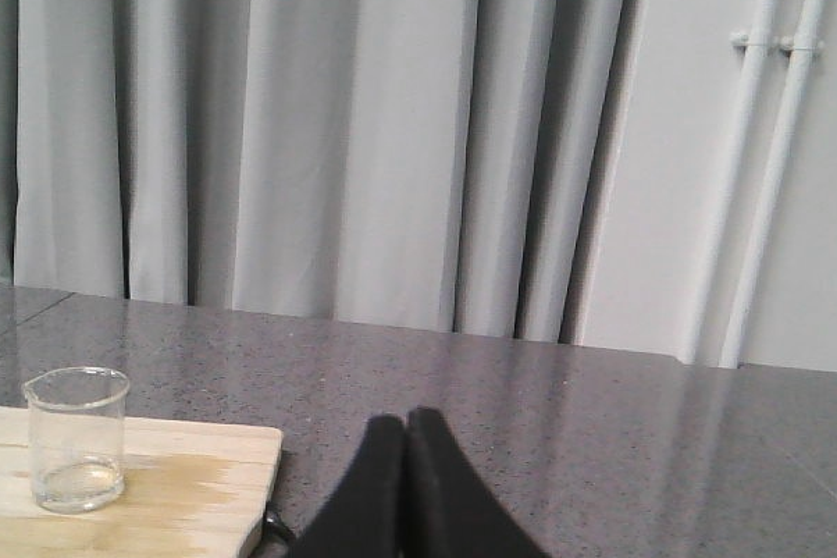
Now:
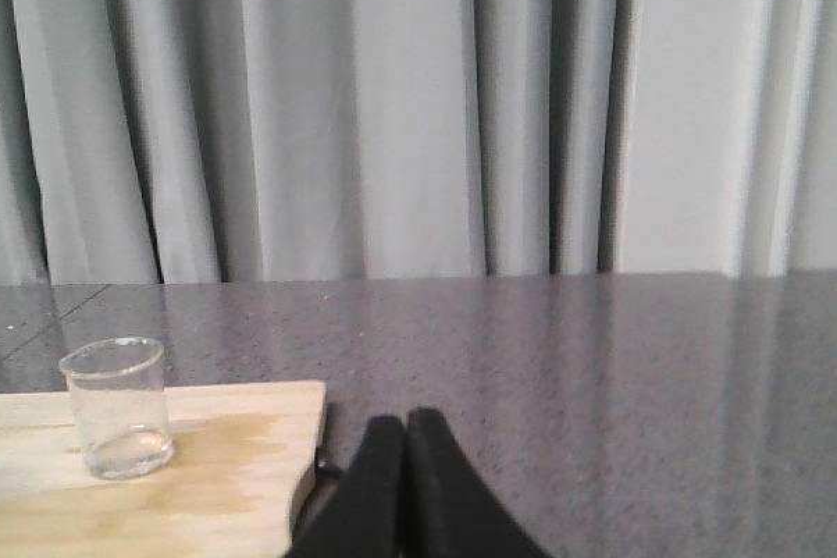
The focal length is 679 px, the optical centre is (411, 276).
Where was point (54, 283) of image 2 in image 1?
[17, 284]
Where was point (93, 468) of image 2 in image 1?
[40, 497]
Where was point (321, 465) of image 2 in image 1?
[269, 520]
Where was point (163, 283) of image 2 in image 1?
[128, 298]
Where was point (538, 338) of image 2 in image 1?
[495, 406]
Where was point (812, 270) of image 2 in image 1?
[761, 366]
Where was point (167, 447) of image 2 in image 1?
[117, 483]
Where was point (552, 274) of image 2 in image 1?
[515, 339]
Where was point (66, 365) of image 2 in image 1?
[29, 389]
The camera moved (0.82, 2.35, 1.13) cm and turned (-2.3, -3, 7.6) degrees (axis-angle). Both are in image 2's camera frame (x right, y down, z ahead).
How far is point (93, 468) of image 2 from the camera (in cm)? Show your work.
In image 1: (40, 497)
Lens distortion: small
Corrected for the turn = (40, 497) rotated by (2.3, 3, -7.6) degrees = (118, 505)
Disparity in y = 505 − 468 = 37 px
Pixels from centre = 505 − 276 = 229 px
Depth = (focal length × move down − pixels from centre × move ahead) ÷ disparity = (679 × 2.35 − 229 × 1.13) ÷ 37 = (1595.65 − 258.77) ÷ 37 = 1336.88 ÷ 37 = 36.1 cm
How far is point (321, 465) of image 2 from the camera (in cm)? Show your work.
In image 1: (269, 520)
Lens distortion: small
Corrected for the turn = (269, 520) rotated by (2.3, 3, -7.6) degrees = (338, 502)
Disparity in y = 502 − 465 = 37 px
Pixels from centre = 502 − 276 = 226 px
Depth = (focal length × move down − pixels from centre × move ahead) ÷ disparity = (679 × 2.35 − 226 × 1.13) ÷ 37 = (1595.65 − 255.38) ÷ 37 = 1340.27 ÷ 37 = 36.2 cm
